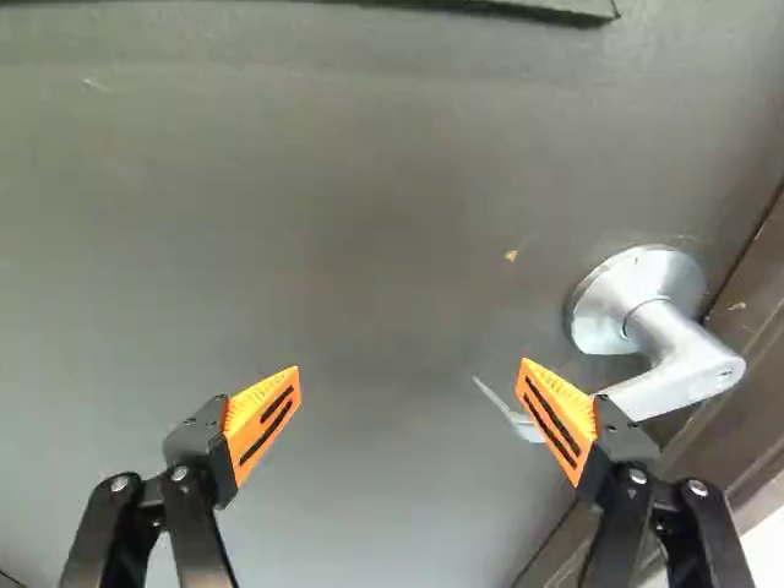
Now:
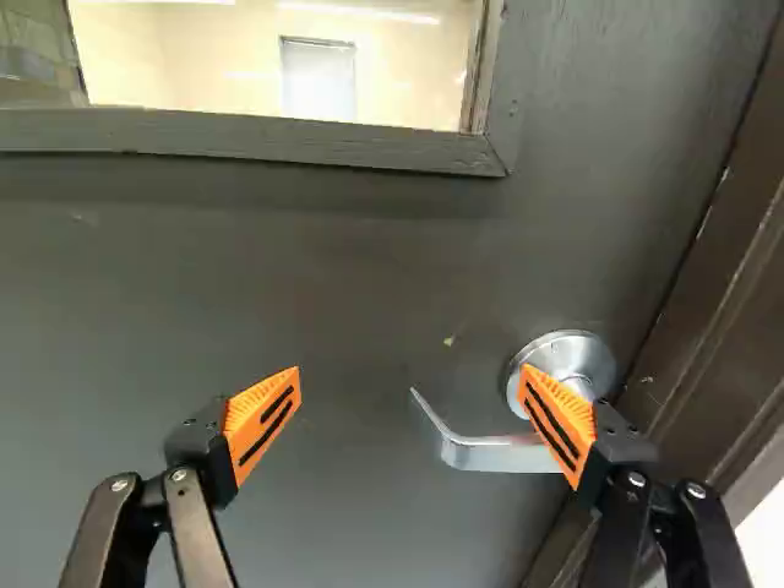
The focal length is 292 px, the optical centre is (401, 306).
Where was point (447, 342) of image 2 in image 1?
[508, 256]
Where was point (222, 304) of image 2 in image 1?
[244, 205]
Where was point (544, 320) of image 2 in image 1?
[624, 235]
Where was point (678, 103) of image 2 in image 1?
out of view
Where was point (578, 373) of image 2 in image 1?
[660, 294]
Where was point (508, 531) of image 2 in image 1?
[548, 480]
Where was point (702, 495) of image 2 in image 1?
on the gripper
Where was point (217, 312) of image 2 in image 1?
[239, 216]
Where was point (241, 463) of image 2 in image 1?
on the gripper
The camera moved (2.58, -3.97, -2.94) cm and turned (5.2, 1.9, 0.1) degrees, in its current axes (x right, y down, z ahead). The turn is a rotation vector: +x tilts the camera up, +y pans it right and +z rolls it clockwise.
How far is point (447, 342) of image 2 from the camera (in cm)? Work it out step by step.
In image 1: (508, 256)
Lens distortion: small
Corrected for the turn = (508, 256) rotated by (-5.2, -1.9, -0.1) degrees = (496, 283)
Disparity in y = 283 - 342 = -59 px
Pixels from centre = 283 - 306 = -23 px
Depth = (focal length × move down - pixels from centre × move ahead) / disparity = (292 × (-3.97) - (-23) × (-2.94)) / (-59) = (-1159.24 - 67.62) / (-59) = -1226.86 / (-59) = 20.8 cm
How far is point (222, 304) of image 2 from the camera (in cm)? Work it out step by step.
In image 1: (244, 205)
Lens distortion: small
Corrected for the turn = (244, 205) rotated by (-5.2, -1.9, -0.1) degrees = (236, 233)
Disparity in y = 233 - 304 = -71 px
Pixels from centre = 233 - 306 = -73 px
Depth = (focal length × move down - pixels from centre × move ahead) / disparity = (292 × (-3.97) - (-73) × (-2.94)) / (-71) = (-1159.24 - 214.62) / (-71) = -1373.86 / (-71) = 19.4 cm
